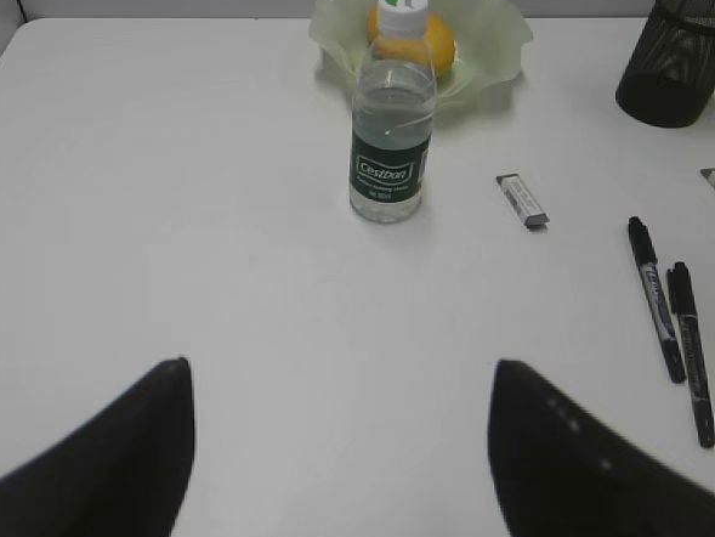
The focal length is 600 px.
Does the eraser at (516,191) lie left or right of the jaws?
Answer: right
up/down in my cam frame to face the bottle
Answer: up
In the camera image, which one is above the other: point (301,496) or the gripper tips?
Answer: the gripper tips
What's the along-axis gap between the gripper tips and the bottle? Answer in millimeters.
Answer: 307
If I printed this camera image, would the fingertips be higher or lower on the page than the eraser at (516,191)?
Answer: lower
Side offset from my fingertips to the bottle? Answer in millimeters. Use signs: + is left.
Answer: -41
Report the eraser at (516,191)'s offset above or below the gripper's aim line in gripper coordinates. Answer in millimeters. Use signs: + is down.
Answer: 61
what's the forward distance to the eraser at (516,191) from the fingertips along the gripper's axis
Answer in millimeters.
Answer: 375
